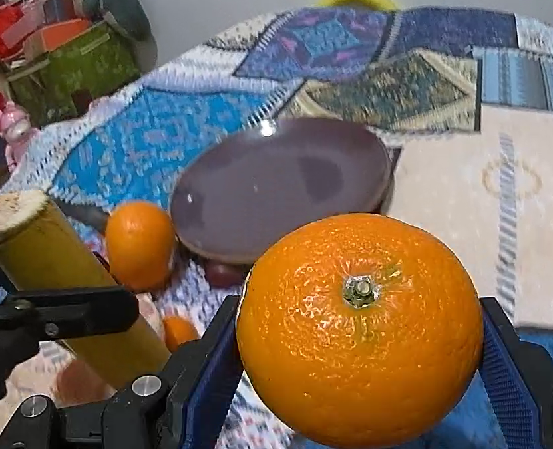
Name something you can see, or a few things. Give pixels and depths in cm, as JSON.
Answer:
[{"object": "stalk", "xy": [58, 260], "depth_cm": 14.4}, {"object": "patchwork blanket", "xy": [530, 190], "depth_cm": 29.0}]

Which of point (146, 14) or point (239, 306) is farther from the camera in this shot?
point (146, 14)

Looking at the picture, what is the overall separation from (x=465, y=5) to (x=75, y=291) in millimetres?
1428

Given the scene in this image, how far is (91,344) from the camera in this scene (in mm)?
161

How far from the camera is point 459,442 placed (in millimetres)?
179

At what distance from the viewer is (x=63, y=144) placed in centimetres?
48.6

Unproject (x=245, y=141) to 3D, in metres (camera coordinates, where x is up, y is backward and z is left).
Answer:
(0.084, -0.414, 0.033)

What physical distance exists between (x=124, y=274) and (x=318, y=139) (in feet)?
0.718

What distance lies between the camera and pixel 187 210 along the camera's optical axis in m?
0.358

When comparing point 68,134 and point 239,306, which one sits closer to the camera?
point 239,306

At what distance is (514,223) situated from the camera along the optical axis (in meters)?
0.272

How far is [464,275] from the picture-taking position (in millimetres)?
91

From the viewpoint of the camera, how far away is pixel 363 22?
2.097 feet

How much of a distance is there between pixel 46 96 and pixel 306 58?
1.326m

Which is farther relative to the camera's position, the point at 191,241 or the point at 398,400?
the point at 191,241

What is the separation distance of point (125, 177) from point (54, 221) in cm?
31.3

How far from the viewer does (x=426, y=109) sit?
1.413 feet

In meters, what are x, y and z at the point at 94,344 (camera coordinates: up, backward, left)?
(-0.051, -0.161, 0.080)
